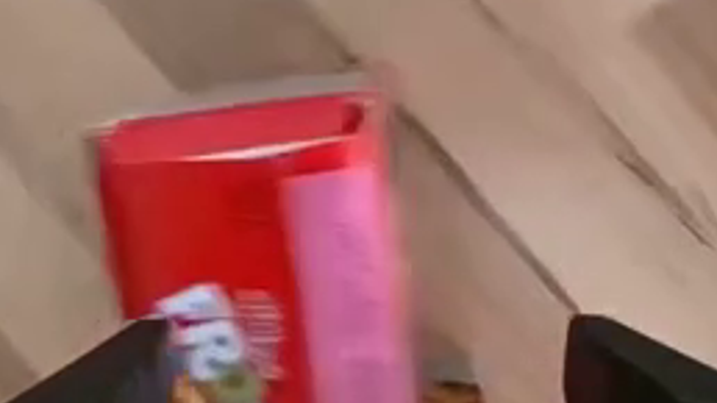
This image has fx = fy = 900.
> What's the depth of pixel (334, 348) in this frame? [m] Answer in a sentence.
It's roughly 0.125 m from the lens.
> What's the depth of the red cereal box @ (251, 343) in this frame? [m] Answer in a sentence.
It's roughly 0.125 m from the lens.
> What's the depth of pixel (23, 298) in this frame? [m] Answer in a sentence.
It's roughly 0.256 m from the lens.
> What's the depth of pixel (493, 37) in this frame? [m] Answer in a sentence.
It's roughly 0.238 m from the lens.
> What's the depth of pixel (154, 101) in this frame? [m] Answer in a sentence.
It's roughly 0.243 m from the lens.
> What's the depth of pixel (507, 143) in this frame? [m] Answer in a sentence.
It's roughly 0.243 m from the lens.
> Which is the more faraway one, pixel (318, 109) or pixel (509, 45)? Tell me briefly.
Pixel (509, 45).
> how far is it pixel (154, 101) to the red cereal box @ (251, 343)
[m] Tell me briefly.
Somewhere around 0.134 m.
